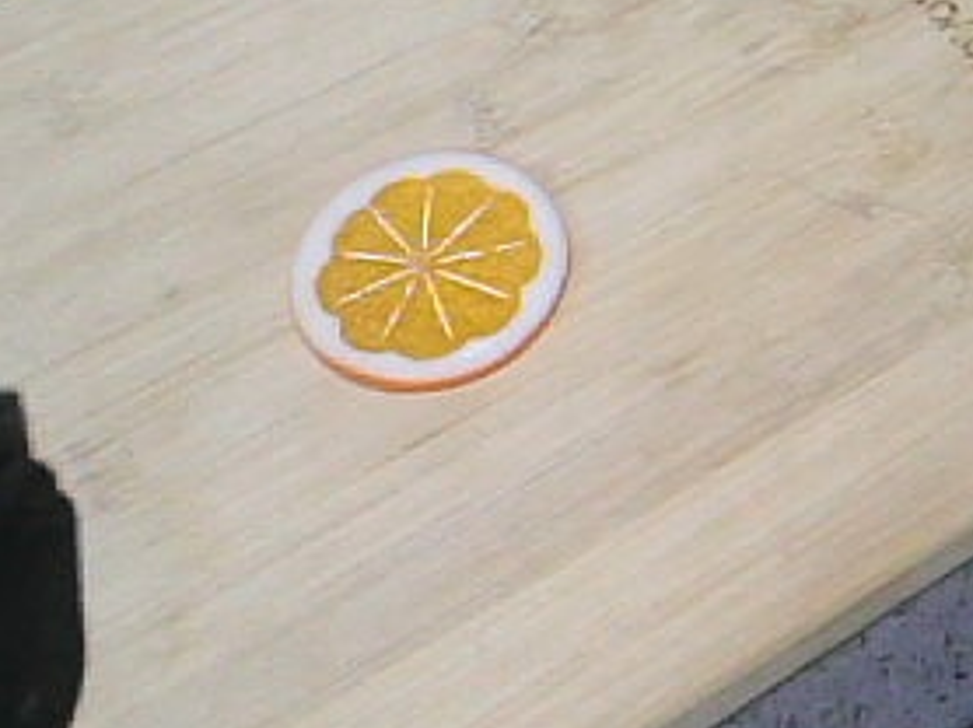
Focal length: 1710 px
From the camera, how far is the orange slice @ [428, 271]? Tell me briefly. Roughly 14.0 inches.
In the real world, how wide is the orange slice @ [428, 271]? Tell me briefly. Maybe 2.2 inches.
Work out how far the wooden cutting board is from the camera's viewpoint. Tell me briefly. Approximately 14.0 inches.
